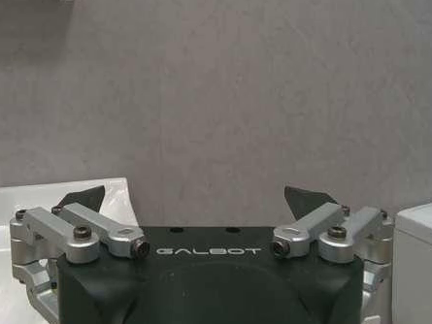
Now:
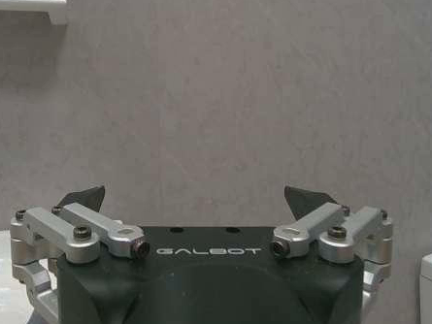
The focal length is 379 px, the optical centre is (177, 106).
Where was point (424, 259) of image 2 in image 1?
[399, 214]
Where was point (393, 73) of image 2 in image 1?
[379, 44]
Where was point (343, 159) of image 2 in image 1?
[328, 124]
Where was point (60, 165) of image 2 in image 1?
[70, 129]
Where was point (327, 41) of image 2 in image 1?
[317, 14]
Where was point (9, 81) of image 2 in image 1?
[22, 53]
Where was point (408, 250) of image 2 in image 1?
[385, 206]
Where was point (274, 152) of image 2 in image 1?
[264, 118]
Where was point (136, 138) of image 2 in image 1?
[138, 104]
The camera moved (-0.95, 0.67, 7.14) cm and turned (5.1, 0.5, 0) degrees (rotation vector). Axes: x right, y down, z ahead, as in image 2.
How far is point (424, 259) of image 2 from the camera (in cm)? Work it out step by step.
Match in image 1: (399, 214)
Lens distortion: small
Corrected for the turn = (399, 214) rotated by (-5.1, -0.5, 0) degrees = (401, 251)
Parallax in x = 401 − 424 = -23 px
Pixels from centre = 401 − 177 = 224 px
Depth = (focal length × move right − pixels from centre × move ahead) ÷ parallax = (379 × (-0.95) − 224 × 7.14) ÷ (-23) = (-360.05 − 1599.36) ÷ (-23) = -1959.41 ÷ (-23) = 85.2 cm
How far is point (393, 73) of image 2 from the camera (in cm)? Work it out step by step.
Match in image 1: (379, 44)
Lens distortion: small
Corrected for the turn = (379, 44) rotated by (-5.1, -0.5, 0) degrees = (373, 78)
Parallax in x = 373 − 393 = -20 px
Pixels from centre = 373 − 177 = 196 px
Depth = (focal length × move right − pixels from centre × move ahead) ÷ parallax = (379 × (-0.95) − 196 × 7.14) ÷ (-20) = (-360.05 − 1399.44) ÷ (-20) = -1759.49 ÷ (-20) = 88.0 cm
